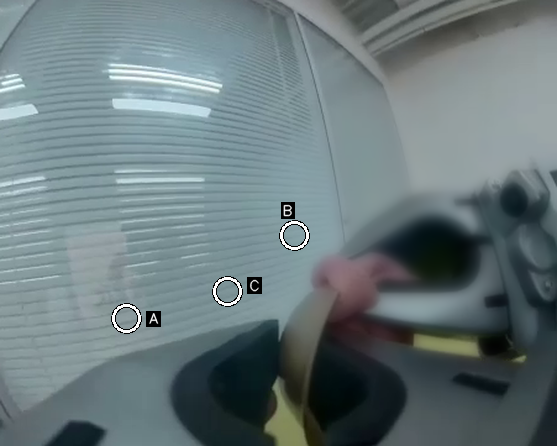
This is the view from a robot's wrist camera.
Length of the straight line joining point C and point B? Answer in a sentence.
Point C and point B are 25.2 cm apart.
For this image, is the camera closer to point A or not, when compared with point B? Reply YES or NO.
YES
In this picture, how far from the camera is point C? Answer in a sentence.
Point C appears at a camera distance of 41.9 cm.
